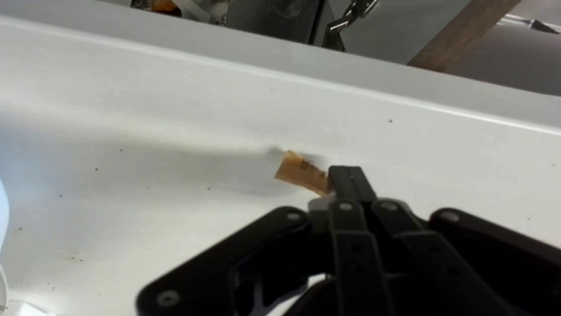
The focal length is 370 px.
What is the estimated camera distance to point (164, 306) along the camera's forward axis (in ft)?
0.27

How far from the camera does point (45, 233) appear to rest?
21.8 cm

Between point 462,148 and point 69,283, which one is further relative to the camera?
point 69,283

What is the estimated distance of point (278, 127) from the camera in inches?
6.76

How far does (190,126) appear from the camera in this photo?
0.17m

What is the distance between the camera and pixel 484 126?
0.17 metres

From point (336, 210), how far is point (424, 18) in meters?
0.14

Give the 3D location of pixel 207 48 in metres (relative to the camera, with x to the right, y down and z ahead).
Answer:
(-0.031, -0.047, 0.159)

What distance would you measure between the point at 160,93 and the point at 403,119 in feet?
0.36

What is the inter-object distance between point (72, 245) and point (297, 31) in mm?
347

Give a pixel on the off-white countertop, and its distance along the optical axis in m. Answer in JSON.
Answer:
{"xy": [153, 125], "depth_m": 0.171}

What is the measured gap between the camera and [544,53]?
27.2 cm

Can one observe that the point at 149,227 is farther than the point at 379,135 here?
Yes

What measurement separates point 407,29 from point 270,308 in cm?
17.7

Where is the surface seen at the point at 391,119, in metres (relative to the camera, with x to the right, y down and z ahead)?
(0.051, -0.017, 0.169)

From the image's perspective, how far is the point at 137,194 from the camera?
0.651ft

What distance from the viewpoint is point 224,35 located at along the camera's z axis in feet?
0.57

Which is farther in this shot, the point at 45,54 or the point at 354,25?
the point at 354,25

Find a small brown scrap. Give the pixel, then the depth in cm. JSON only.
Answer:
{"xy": [299, 172], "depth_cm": 17.6}
